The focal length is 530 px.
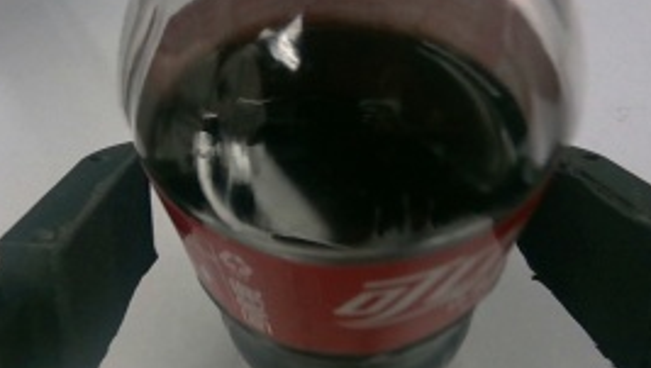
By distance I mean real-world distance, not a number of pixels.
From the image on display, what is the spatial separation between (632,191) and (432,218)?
0.124ft

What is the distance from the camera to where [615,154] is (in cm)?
18.1

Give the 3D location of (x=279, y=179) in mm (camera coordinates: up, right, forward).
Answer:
(1, -6, 64)

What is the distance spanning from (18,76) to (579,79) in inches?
8.81

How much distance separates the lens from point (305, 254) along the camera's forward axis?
62 mm

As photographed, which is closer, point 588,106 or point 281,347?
point 281,347

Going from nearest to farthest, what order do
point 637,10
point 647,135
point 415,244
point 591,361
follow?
point 415,244
point 591,361
point 647,135
point 637,10

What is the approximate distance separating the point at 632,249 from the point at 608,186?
0.034 feet

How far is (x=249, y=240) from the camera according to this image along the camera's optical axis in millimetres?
62

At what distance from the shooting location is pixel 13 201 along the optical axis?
0.591ft

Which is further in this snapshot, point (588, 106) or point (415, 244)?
point (588, 106)

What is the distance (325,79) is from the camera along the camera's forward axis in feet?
0.222

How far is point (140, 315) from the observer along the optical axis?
15.6cm

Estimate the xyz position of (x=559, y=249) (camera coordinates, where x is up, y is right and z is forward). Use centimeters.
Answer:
(-1.1, 3.9, 9.2)

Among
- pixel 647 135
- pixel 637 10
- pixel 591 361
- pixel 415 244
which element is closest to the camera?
pixel 415 244

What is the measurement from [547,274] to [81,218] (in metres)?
0.076

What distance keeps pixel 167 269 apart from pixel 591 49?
17.7 cm

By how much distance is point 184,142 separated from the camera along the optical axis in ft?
0.219

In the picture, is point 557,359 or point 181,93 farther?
point 557,359

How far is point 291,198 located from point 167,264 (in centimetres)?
11.4

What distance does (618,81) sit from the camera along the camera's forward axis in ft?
0.655

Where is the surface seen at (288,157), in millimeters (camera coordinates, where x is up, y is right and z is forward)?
(3, -5, 65)

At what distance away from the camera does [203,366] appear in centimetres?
14.7
